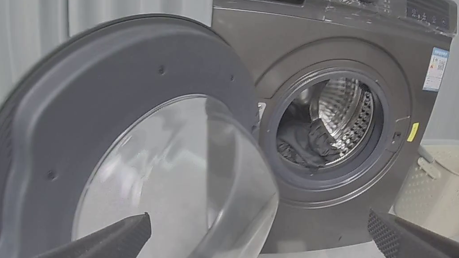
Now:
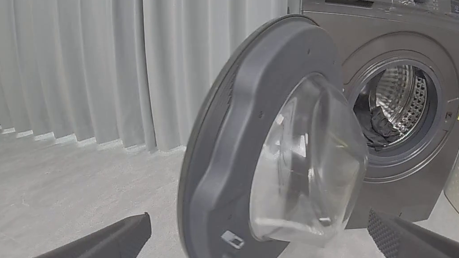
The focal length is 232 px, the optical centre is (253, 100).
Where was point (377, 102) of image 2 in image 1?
[319, 113]
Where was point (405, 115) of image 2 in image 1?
[347, 133]
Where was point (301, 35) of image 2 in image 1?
[140, 47]
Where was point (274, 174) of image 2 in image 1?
hidden
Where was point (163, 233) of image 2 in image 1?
hidden
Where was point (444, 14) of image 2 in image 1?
[397, 18]
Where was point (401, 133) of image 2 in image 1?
[341, 152]
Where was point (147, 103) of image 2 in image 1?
hidden
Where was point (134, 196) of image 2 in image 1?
hidden
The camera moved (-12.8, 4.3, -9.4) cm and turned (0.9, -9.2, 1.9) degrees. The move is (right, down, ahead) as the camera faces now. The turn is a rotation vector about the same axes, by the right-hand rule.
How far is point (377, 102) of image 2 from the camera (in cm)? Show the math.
Same point in image 1: (319, 113)
Lens distortion: too large to triangulate
Depth ≈ 86.0 cm
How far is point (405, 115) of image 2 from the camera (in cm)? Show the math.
Same point in image 1: (347, 133)
Lens distortion: too large to triangulate
Depth ≈ 72.8 cm
